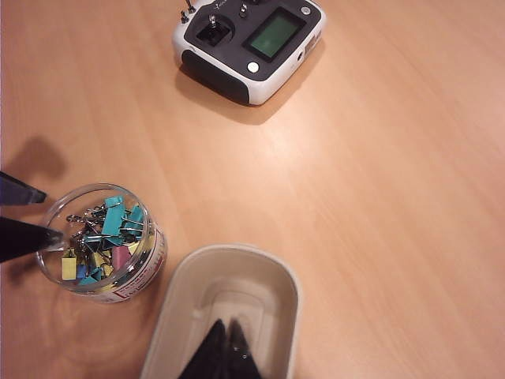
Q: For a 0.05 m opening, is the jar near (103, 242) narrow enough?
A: No
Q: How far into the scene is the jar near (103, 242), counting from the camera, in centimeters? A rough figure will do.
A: ~34 cm
